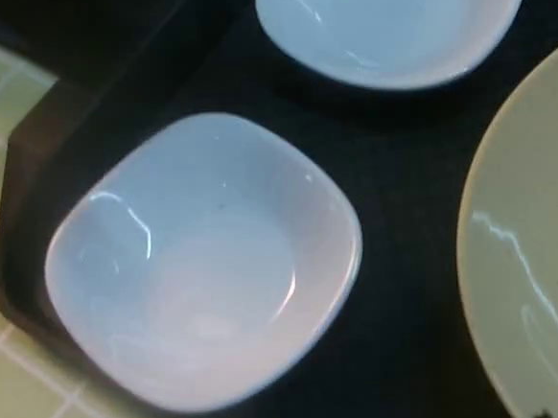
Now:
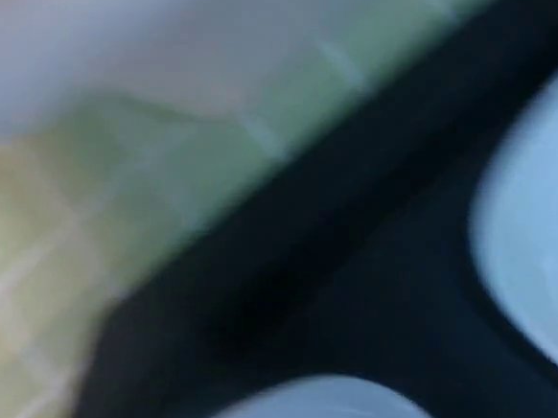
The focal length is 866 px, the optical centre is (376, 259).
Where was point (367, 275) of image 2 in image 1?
[195, 83]
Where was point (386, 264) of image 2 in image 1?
[206, 73]
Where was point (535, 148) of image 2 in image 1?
out of view
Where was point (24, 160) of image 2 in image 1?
out of view
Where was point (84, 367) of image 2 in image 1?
[3, 198]
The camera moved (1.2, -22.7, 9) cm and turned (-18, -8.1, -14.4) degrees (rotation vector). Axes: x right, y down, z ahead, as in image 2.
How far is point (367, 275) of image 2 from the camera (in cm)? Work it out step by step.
Same point in image 1: (195, 83)
Lens distortion: small
Corrected for the turn = (195, 83) rotated by (18, 8.1, 14.4) degrees = (396, -253)
Shift in y = -253 - 275 = -528 px
Pixels from centre = -253 - 259 = -512 px
Depth = (focal length * move down - pixels from centre * move ahead) / shift = (866 * (-22.7) - (-512) * 9) / (-528) = (-19658.2 - (-4608)) / (-528) = -15050.2 / (-528) = 28.5 cm
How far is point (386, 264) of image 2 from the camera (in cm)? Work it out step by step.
Same point in image 1: (206, 73)
Lens distortion: small
Corrected for the turn = (206, 73) rotated by (18, 8.1, 14.4) degrees = (410, -263)
Shift in y = -263 - 264 = -527 px
Pixels from centre = -263 - 259 = -522 px
Depth = (focal length * move down - pixels from centre * move ahead) / shift = (866 * (-22.7) - (-522) * 9) / (-527) = (-19658.2 - (-4698)) / (-527) = -14960.2 / (-527) = 28.4 cm
